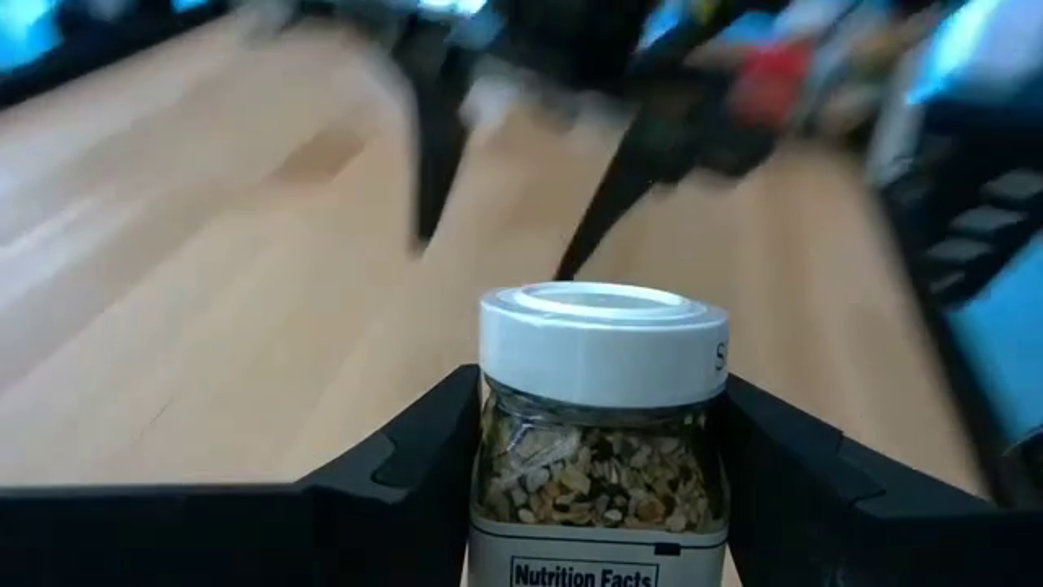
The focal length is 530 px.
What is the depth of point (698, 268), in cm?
36.4
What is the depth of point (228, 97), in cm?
48.4
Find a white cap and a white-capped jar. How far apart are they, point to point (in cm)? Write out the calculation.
White cap: pixel (598, 344), depth ≈ 7.4 cm
White-capped jar: pixel (598, 494), depth ≈ 7.5 cm
Gap across the image ≈ 2.1 cm
Depth gap = 7.5 − 7.4 = 0.1 cm
Total distance = √(gap across the image² + depth gap²) = √(2.1² + 0.1²) = 2.1 cm
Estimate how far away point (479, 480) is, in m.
0.082
